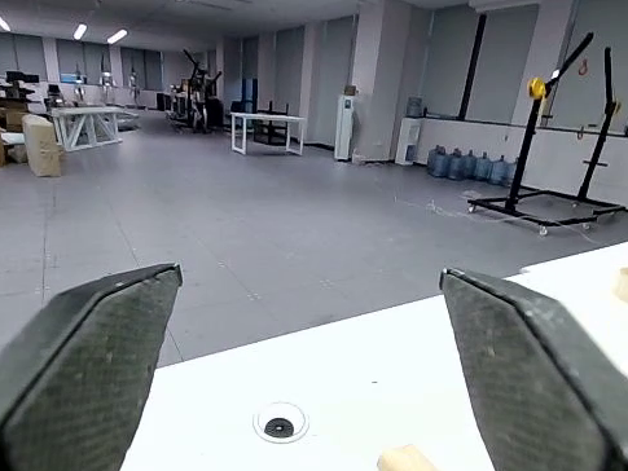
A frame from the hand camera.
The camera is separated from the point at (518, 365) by 0.065 m.
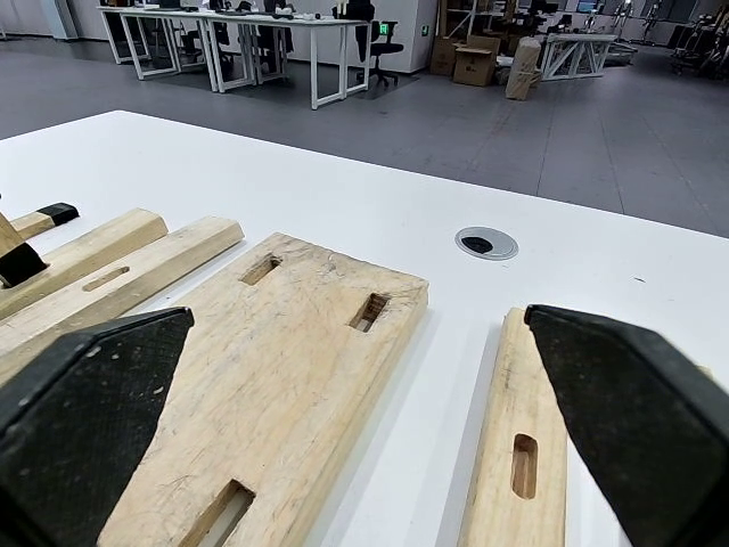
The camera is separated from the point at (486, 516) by 0.140 m.
